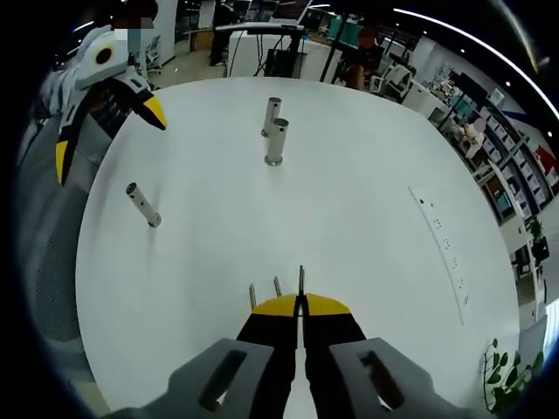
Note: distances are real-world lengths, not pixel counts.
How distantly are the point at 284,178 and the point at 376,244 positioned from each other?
14.8 centimetres

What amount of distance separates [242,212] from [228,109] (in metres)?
0.238

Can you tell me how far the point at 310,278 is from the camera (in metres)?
0.182

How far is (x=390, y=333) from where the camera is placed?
161mm

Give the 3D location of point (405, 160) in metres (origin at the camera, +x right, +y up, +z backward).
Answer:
(0.256, 0.120, -0.348)

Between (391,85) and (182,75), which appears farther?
(391,85)

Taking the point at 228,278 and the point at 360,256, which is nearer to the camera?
the point at 228,278

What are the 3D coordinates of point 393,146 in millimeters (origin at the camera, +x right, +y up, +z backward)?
(237, 157, -365)

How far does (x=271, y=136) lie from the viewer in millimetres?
215

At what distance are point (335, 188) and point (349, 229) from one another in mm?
62

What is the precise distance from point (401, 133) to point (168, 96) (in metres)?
0.632

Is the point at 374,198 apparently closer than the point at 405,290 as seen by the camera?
No

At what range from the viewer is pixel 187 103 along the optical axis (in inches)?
11.94

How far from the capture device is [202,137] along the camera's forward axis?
9.99 inches

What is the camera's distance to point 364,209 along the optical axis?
245 mm

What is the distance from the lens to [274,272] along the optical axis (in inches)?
7.00

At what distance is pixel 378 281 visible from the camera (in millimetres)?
194

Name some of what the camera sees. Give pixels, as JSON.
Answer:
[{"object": "held cotter pin", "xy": [301, 282]}]
